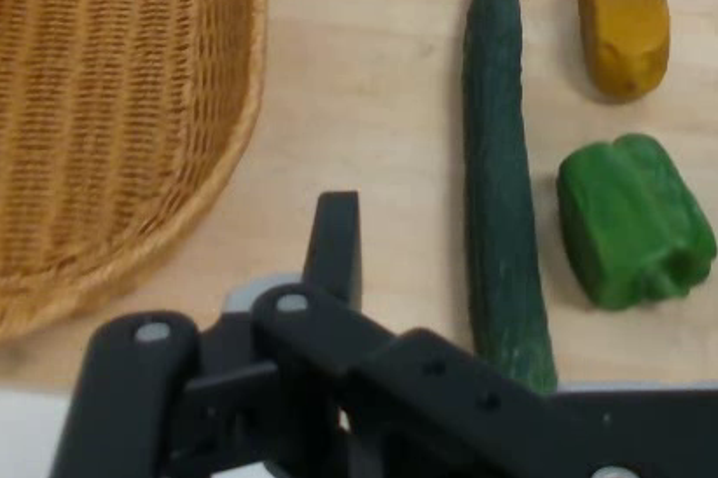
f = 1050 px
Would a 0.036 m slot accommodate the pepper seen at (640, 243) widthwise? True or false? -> false
